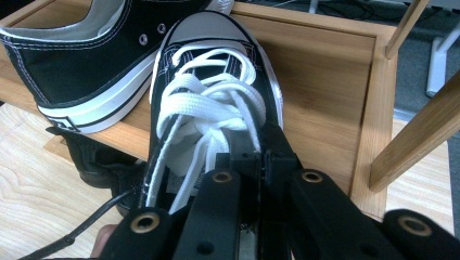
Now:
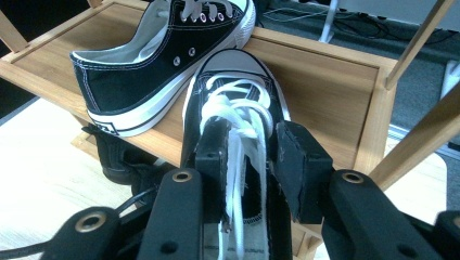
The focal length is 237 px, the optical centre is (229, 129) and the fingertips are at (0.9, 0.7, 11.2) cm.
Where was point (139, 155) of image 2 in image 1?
[115, 154]
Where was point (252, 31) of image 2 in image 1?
[232, 6]
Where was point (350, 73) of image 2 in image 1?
[345, 44]
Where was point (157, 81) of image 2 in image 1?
[121, 64]
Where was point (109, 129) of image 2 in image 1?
[66, 125]
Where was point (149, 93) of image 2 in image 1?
[111, 79]
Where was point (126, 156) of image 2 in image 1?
[99, 157]
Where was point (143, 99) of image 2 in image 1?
[104, 86]
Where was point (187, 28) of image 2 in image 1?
[152, 0]
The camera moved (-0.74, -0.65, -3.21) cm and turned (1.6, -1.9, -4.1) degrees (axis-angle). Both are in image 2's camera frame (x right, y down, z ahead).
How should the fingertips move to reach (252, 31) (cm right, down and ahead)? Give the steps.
In image 1: (232, 6)
Lens distortion: small, but the point shifts too little to triangulate reliably
Estimated depth ≈ 31.3 cm
Right of the camera = (x - centre x) × depth / focal length = (252 - 229) × 31.3 / 237 = 3.0 cm
Down from the camera = (y - centre y) × depth / focal length = (31 - 129) × 31.3 / 237 = -12.9 cm
From the fingertips = (right, down, depth) - fingertips = (3.0, -12.9, 31.3) - (0.9, 0.7, 11.2) = (2.1, -13.6, 20.1) cm
Between the fingers? no
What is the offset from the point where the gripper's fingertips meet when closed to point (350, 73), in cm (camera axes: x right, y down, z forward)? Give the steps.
In image 1: (345, 44)
Lens distortion: small
Without the rotation = (345, 44) rotated by (-1.6, 1.9, 4.1) degrees = (359, 59)
Shift in y = 59 - 73 = -14 px
Pixels from centre = 59 - 129 = -70 px
Depth = (focal length × move down - pixels from centre × move ahead) / shift = (237 × (-0.65) - (-70) × (-3.21)) / (-14) = (-154.05 - 224.7) / (-14) = -378.75 / (-14) = 27.1 cm
Right of the camera ≈ 14.0 cm
Down from the camera ≈ -6.5 cm
From the fingertips = (right, down, depth) - fingertips = (14.0, -6.5, 27.1) - (0.9, 0.7, 11.2) = (13.1, -7.2, 15.9) cm
Between the fingers? no
